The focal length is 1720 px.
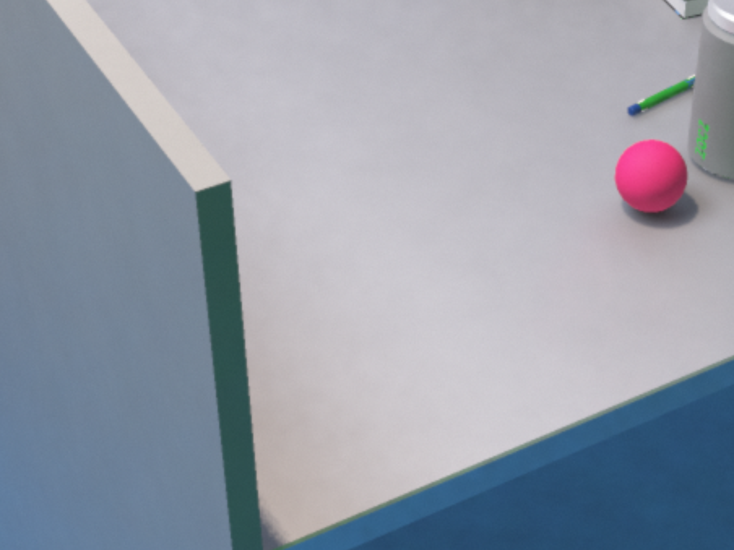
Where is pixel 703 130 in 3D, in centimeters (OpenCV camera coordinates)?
(26.9, -11.5, 136.5)

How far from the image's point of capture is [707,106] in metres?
1.349

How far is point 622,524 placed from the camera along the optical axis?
2.283 meters

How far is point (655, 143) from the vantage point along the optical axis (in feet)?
4.348

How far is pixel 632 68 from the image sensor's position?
1.508m

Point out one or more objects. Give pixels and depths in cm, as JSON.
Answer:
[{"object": "pen", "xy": [661, 96], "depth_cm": 146.1}, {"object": "ball", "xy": [651, 176], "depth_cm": 131.2}]

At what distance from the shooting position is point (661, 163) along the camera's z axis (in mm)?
1313

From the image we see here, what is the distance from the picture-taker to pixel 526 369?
1.215 meters

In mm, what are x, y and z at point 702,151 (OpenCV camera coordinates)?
(270, -99, 1377)

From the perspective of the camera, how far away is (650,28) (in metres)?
1.559

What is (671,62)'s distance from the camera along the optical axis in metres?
1.515
